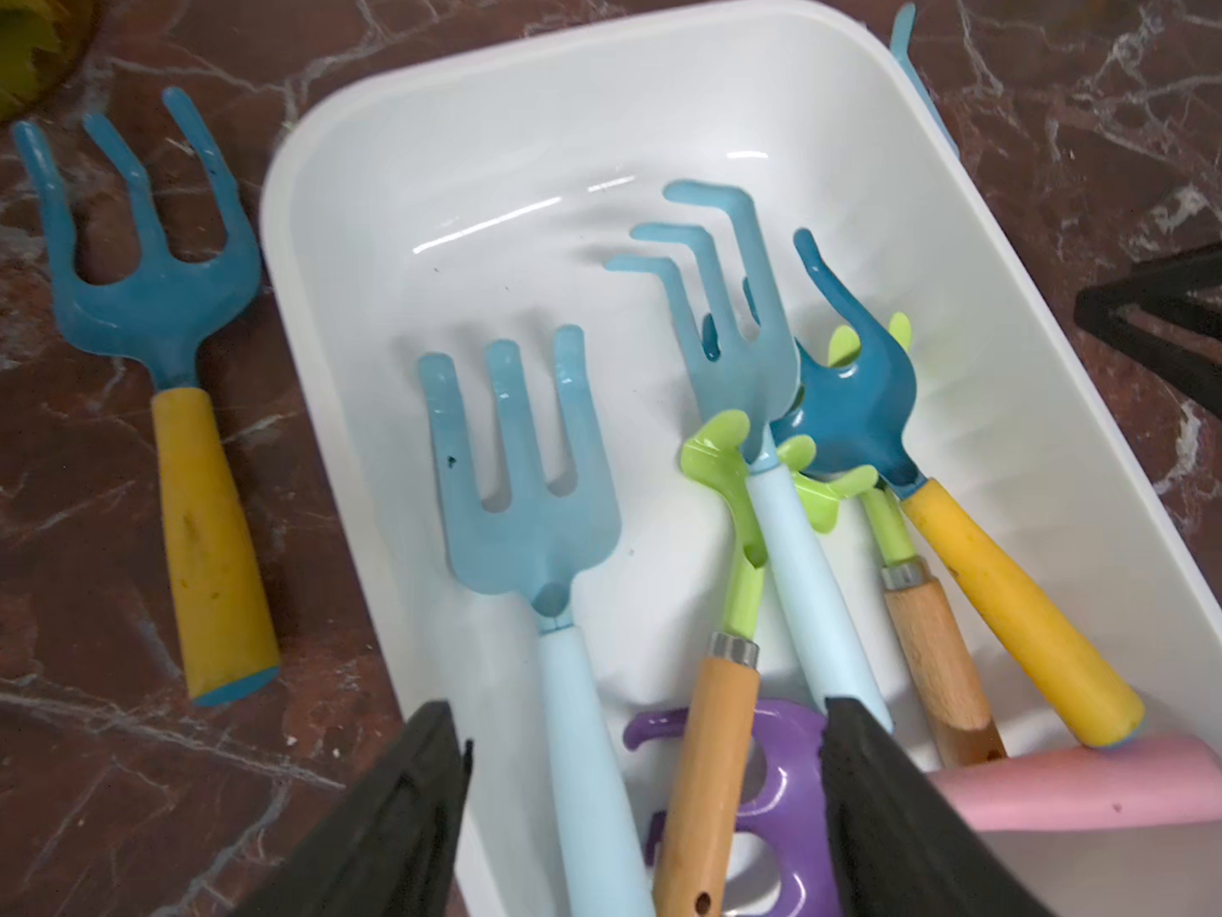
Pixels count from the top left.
What would a ruler say the yellow handle at 224,623 is, lengthwise (metres)?
0.102 meters

What's the distance to the yellow handle at 224,623 from the camera position (metres)?
0.182 meters

